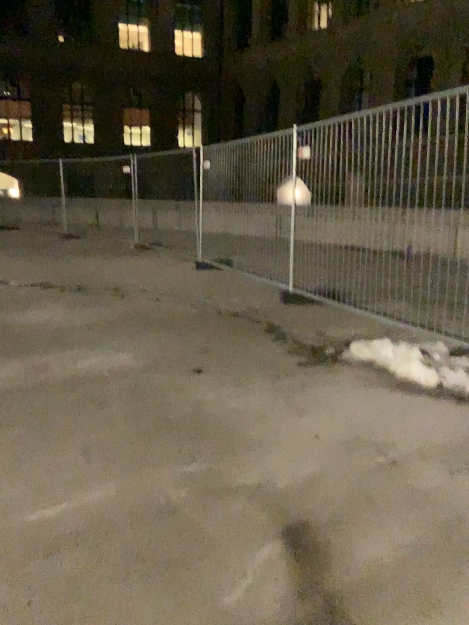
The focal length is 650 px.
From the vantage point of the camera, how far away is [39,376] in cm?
449

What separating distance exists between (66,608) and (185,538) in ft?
1.78

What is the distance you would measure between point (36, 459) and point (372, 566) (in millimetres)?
1662

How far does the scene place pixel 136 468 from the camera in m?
3.01

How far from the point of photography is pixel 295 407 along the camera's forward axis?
3.88 metres

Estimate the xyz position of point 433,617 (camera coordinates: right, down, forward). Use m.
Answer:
(0.62, 0.96, 2.04)

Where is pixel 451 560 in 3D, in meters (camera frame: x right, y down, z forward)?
(0.78, 0.89, 2.35)

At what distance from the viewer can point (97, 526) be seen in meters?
2.48

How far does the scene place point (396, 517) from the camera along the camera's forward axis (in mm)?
2607

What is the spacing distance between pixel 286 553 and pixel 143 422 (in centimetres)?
146

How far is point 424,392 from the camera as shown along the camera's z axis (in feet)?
13.7

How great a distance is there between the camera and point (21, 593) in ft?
6.78

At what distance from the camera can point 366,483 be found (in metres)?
2.88

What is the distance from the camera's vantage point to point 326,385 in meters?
4.32

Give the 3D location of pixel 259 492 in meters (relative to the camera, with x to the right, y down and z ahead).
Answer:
(0.11, 0.77, 2.78)
